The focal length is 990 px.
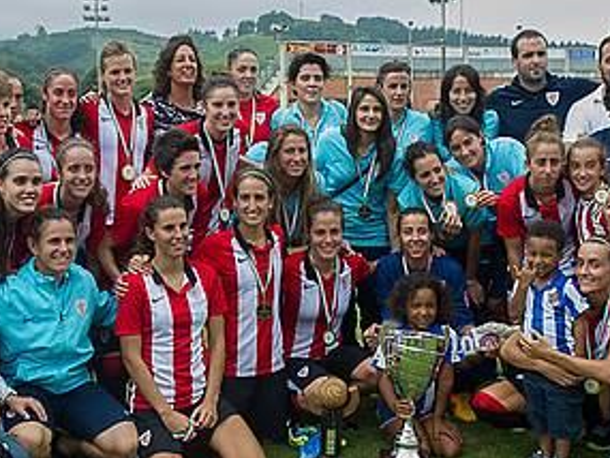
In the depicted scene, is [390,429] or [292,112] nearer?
[390,429]

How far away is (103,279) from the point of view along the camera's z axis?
223 inches

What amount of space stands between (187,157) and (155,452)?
170cm

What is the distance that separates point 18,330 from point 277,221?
157cm

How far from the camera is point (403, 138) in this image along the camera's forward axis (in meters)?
6.32

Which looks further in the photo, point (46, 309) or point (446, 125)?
point (446, 125)

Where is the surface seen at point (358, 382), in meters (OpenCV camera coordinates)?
(0.30, 0.88, 5.69)

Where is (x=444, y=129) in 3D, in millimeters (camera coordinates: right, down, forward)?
(900, -646, 6471)

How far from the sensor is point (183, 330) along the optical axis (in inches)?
204

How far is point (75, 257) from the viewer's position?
18.3 feet

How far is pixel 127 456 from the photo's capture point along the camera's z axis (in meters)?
4.91

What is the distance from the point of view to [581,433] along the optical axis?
17.3 feet

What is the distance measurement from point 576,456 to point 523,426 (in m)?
0.49

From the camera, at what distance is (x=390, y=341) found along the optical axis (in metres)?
5.28

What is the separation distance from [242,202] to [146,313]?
806mm

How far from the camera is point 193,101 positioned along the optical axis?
648 centimetres

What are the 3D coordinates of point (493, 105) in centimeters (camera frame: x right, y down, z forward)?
(130, -85, 692)

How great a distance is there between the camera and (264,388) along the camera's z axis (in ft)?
18.5

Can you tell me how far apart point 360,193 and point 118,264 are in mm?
1567

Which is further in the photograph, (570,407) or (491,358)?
(491,358)

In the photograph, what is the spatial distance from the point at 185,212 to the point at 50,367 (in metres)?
1.06
